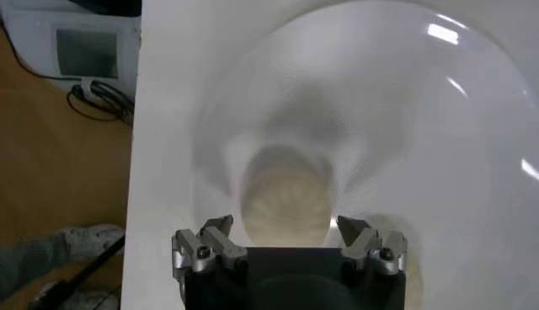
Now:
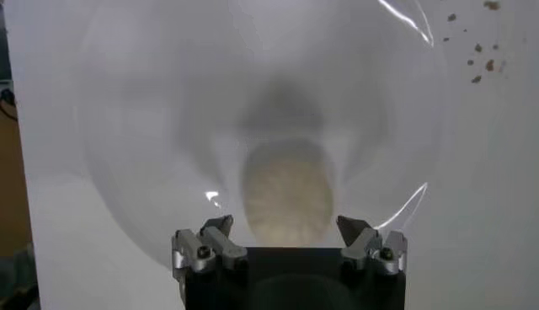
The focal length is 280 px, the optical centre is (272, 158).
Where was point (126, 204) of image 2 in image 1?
hidden
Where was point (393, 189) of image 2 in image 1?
[477, 278]
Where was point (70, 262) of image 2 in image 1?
[152, 292]
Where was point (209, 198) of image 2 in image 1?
hidden
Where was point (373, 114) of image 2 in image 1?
[470, 201]
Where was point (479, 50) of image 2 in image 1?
out of view
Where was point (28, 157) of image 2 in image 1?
[133, 189]
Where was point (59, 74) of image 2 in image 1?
[175, 117]
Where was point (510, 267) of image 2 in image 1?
out of view
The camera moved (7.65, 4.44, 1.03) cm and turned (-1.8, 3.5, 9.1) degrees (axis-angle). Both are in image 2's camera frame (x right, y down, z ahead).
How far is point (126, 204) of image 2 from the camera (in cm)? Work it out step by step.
Same point in image 1: hidden, so can't triangulate
Depth by eye ≈ 24.5 cm
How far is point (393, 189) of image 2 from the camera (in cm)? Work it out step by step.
Same point in image 1: (477, 278)
Lens distortion: small
Corrected for the turn = (477, 278) rotated by (1.8, -3.5, -9.1) degrees = (464, 232)
Shift in x = 464 - 393 = 71 px
Pixels from centre = 464 - 272 = 192 px
Depth = (focal length * move right - pixels from centre * move ahead) / shift = (280 * 7.65 - 192 * 1.03) / 71 = (2142 - 197.76) / 71 = 1944.24 / 71 = 27.4 cm
